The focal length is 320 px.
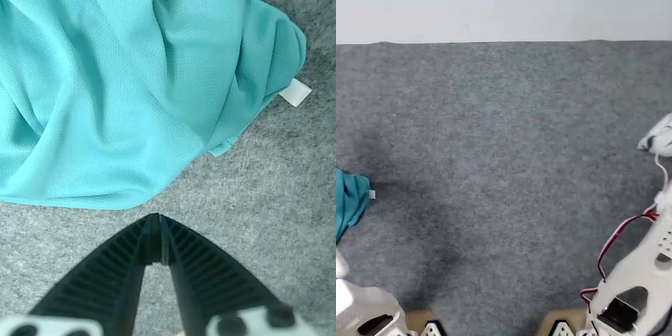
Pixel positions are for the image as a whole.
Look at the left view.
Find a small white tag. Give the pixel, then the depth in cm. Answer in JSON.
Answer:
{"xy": [296, 92], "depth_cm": 17.2}

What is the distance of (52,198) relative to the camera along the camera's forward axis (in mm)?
202

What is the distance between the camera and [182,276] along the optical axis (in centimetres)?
9.7

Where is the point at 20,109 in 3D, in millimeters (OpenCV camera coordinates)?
(-78, -31, 172)

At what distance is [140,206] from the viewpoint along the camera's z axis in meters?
0.214

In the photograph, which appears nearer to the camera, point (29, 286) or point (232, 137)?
point (232, 137)

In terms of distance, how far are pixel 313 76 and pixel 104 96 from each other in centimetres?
11.9

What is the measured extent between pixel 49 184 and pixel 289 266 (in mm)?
176

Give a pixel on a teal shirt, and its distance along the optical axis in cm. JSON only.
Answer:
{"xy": [96, 105], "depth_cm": 16.5}

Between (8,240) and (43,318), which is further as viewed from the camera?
(8,240)

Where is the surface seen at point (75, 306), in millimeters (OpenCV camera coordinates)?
(-24, 37, 85)

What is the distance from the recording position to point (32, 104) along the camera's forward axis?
0.566ft

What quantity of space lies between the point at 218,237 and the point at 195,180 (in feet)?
0.153

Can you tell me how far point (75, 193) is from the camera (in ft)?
0.650

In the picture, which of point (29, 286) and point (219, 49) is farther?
point (29, 286)

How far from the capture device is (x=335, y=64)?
0.178 meters

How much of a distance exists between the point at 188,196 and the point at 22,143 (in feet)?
0.345

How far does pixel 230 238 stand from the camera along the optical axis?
221 millimetres

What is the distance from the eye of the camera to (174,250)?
0.109m
